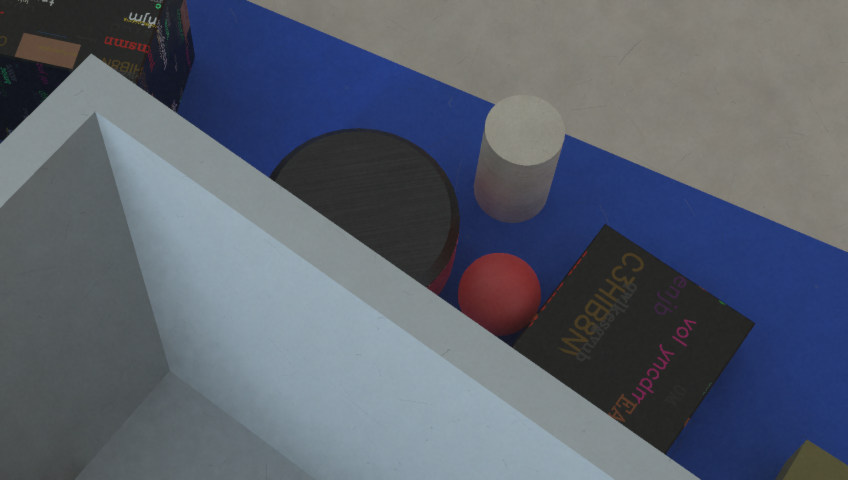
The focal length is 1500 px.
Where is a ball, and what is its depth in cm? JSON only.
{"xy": [499, 293], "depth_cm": 61.6}
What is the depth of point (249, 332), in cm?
50.5
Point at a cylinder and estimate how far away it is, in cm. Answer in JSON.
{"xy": [518, 158], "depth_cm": 61.9}
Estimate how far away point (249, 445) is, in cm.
61.5
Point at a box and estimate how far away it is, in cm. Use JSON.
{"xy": [634, 337], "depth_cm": 61.6}
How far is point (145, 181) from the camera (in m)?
0.451
